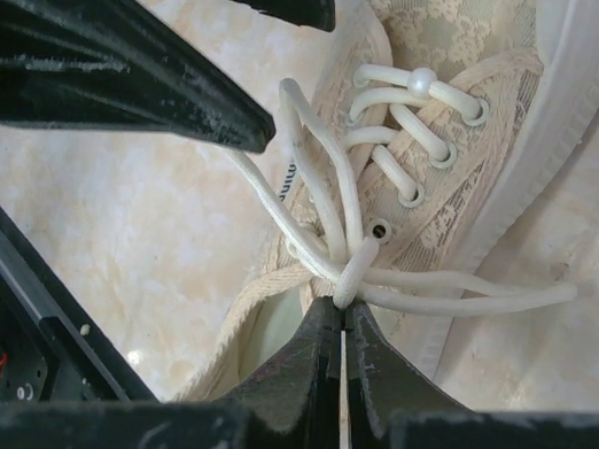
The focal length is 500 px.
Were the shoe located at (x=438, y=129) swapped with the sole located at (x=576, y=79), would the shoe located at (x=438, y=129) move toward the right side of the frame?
Yes.

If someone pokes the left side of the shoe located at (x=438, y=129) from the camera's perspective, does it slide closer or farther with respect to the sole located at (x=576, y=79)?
Closer.

